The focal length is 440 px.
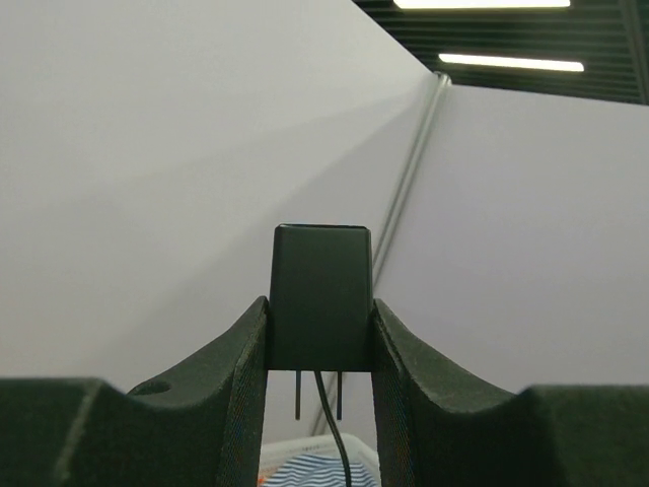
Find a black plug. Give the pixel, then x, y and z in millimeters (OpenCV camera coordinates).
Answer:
(320, 289), at (-1, 13, 127)

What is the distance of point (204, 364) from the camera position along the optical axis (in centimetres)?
8.8

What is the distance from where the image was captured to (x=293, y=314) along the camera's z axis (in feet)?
0.41

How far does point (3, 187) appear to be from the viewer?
0.47 m

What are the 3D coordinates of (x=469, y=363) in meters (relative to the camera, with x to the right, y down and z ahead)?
(0.289, 0.241, 0.873)

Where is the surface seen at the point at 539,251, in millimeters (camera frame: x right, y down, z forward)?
(405, 14, 820)

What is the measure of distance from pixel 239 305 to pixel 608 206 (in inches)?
26.25

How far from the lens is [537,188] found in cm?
83.8

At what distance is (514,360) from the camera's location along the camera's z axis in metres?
0.82

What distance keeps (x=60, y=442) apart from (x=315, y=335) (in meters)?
0.09

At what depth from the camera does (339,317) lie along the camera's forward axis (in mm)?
125

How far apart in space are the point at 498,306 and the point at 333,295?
2.652ft

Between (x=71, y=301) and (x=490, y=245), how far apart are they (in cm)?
73.5

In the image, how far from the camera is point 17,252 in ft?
1.63

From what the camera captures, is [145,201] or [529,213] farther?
[529,213]

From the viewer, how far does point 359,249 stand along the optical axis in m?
0.13

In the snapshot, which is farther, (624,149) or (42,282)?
(624,149)

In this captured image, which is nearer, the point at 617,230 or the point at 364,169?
the point at 617,230
